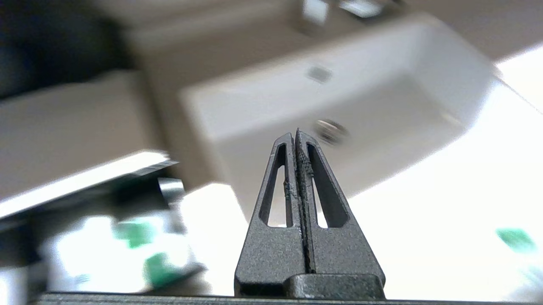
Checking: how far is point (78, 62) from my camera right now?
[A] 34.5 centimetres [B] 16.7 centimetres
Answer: A
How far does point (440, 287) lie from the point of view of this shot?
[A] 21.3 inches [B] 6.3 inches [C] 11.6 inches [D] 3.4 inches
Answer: C
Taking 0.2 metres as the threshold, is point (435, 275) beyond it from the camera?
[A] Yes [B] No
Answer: A
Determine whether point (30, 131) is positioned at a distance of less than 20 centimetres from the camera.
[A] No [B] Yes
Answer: A
